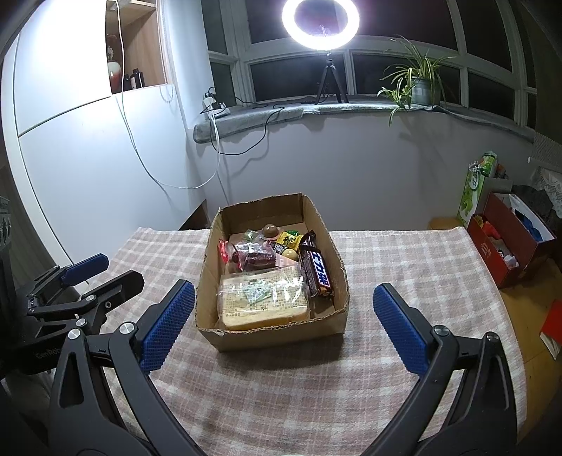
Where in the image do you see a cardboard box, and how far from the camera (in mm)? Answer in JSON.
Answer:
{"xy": [207, 280], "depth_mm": 275}

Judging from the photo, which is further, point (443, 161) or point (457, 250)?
point (443, 161)

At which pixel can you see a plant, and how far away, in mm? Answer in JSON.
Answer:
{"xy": [417, 81], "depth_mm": 489}

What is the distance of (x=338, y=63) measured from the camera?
110.3 cm

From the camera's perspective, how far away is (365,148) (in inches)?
26.65

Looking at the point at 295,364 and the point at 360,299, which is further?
the point at 360,299

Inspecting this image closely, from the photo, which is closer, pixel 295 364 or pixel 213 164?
pixel 295 364

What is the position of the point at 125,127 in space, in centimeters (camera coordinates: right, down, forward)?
(-45.5, -27.5, 46.3)

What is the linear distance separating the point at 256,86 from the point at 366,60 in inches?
30.69

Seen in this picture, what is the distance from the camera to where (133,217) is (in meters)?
0.53

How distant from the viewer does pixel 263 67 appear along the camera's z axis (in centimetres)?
121.2

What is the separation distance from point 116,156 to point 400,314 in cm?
66.7

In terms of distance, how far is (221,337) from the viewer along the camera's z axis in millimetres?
196

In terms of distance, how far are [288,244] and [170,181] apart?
0.56 m

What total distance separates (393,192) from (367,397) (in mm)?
734

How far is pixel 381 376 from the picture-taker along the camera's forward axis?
17.2 centimetres

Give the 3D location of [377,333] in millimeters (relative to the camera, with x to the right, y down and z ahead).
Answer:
(116, 137, 222)

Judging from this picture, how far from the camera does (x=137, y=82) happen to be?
57.2cm

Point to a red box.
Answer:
[506,241]

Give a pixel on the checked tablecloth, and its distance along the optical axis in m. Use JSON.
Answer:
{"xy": [403, 263], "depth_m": 0.303}

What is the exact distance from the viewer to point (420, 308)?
0.754ft

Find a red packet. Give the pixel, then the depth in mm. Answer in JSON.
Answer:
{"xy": [251, 257], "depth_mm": 298}

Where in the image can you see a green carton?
[474, 189]
